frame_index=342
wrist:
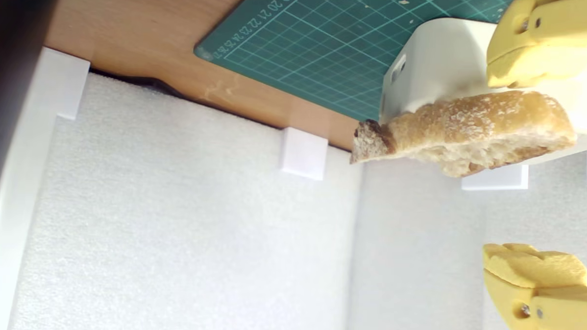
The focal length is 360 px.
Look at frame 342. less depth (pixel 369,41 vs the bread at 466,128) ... bread at 466,128
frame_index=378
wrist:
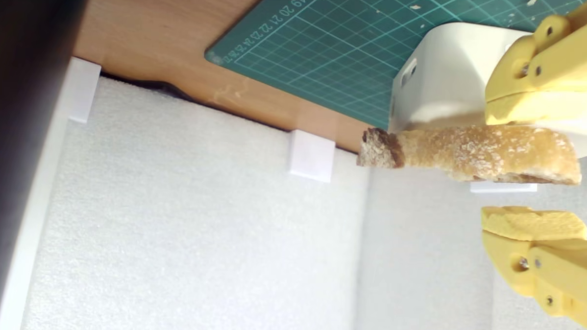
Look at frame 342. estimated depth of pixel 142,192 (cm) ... 42.7
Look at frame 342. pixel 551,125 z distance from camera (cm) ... 18.1
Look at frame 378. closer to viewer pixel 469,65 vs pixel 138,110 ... pixel 469,65
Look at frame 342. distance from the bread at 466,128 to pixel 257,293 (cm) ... 37.6
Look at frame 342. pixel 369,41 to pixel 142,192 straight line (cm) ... 30.5
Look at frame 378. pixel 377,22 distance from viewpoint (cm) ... 25.7
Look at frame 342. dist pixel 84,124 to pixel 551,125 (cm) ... 41.7
